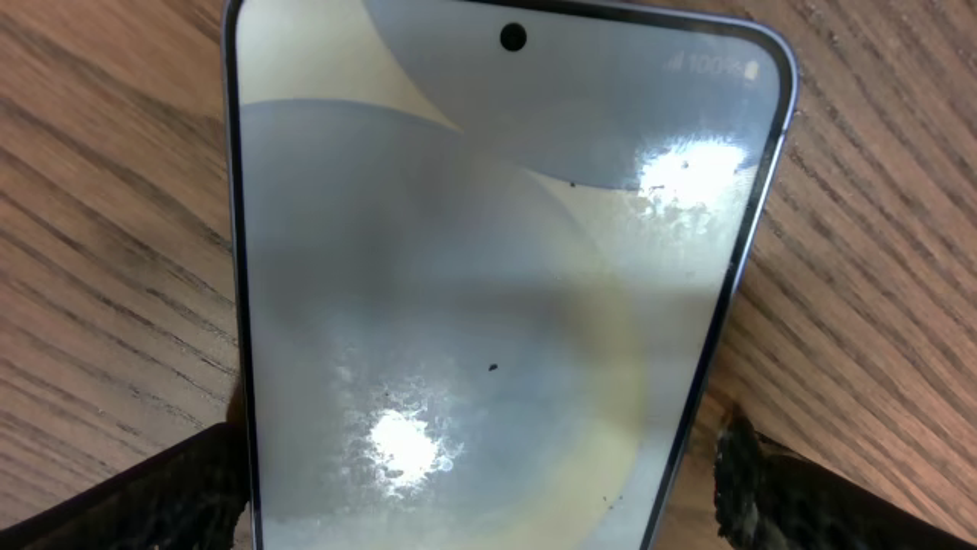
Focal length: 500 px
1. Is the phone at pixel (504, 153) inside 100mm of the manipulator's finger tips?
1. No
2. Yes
2
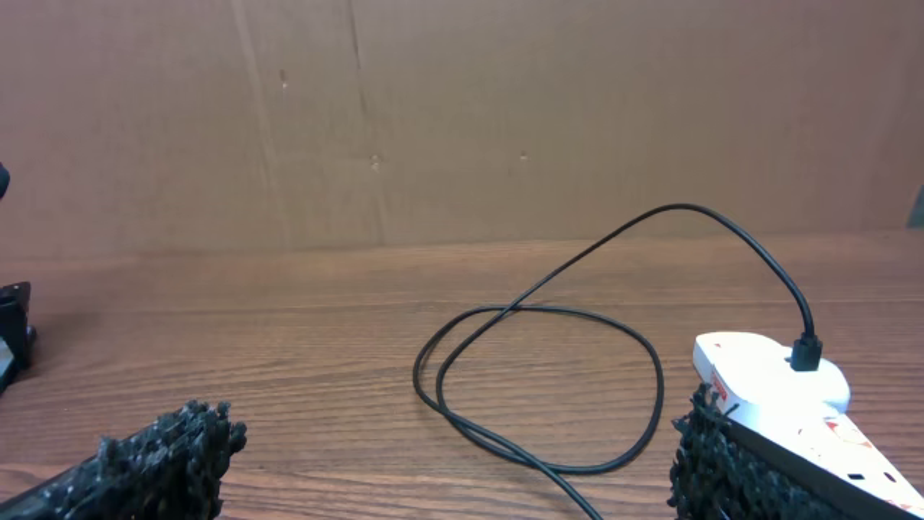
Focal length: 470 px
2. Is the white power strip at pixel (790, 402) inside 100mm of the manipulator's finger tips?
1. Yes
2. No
2
